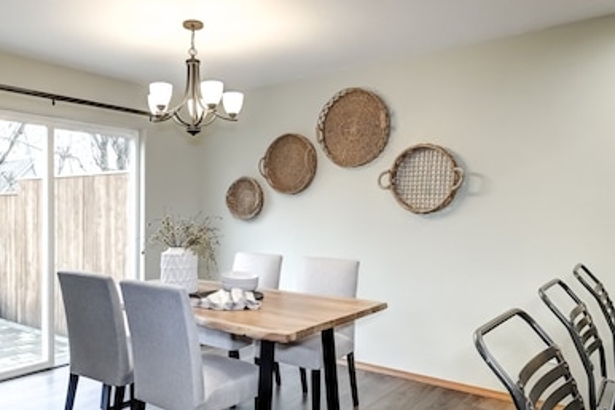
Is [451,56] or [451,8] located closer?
[451,8]

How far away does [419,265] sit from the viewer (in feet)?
13.0

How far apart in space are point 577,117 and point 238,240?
301 centimetres

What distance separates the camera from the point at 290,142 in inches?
181

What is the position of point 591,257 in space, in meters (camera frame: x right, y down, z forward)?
(1.74, 0.33, 3.36)

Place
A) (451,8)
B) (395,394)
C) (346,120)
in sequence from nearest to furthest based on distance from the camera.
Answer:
1. (451,8)
2. (395,394)
3. (346,120)

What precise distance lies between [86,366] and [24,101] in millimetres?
2204

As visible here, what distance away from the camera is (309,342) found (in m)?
3.07

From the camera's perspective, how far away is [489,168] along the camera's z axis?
146 inches

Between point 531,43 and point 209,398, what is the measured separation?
3.01 metres

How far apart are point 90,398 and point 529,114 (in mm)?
3521

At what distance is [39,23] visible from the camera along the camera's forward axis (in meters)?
2.99

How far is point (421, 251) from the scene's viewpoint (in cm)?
396

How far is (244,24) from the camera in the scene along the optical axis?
10.4 ft

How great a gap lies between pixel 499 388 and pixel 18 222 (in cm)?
375

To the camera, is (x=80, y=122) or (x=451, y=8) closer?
(x=451, y=8)

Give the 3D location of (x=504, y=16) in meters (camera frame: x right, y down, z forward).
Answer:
(1.17, -1.14, 3.24)

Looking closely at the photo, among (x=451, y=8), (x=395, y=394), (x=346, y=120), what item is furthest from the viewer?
(x=346, y=120)

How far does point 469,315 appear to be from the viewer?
3767 mm

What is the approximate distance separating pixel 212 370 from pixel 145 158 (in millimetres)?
2745

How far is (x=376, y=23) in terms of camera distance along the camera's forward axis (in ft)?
10.6

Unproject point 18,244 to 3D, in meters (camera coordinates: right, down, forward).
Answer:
(-2.28, 0.31, 3.77)

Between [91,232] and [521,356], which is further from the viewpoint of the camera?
[91,232]
